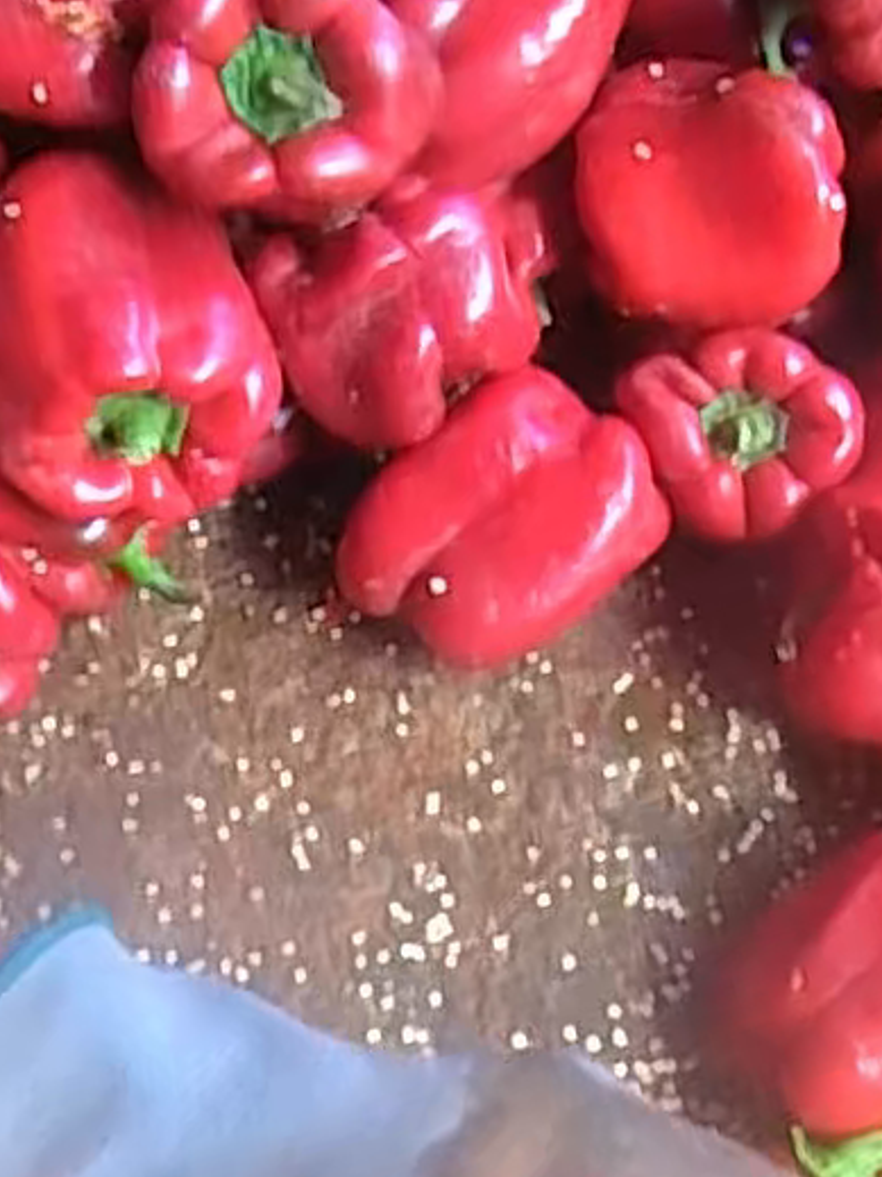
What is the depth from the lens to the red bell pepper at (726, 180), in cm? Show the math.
Edge pixels: (572, 198), (847, 200)
Physical size across the view ≈ 8.3 cm
Apparent size = √((847 − 572)² + (200 − 198)²) = 275 px
Focal length ≈ 1550 px
Distance = focal length × physical size / apparent size = 1550 × 8.3 / 275 = 46.8 cm
